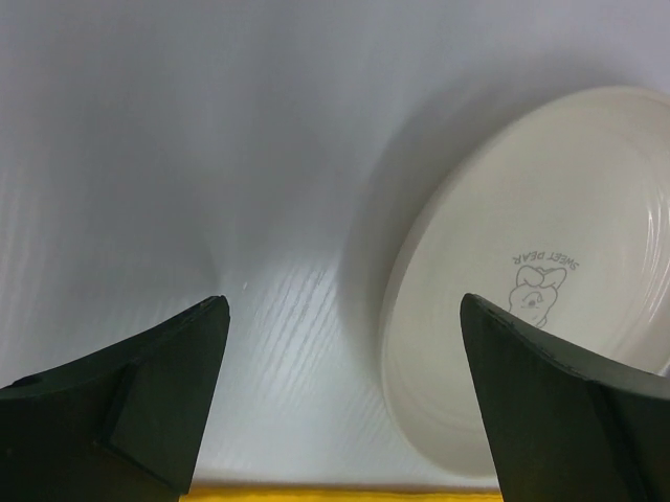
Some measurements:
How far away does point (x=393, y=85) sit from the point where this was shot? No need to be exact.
15 centimetres
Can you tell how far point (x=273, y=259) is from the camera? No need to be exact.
16 centimetres
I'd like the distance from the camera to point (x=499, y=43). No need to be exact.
16 centimetres
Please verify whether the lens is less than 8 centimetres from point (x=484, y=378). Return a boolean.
False
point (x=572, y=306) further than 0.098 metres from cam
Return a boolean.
True
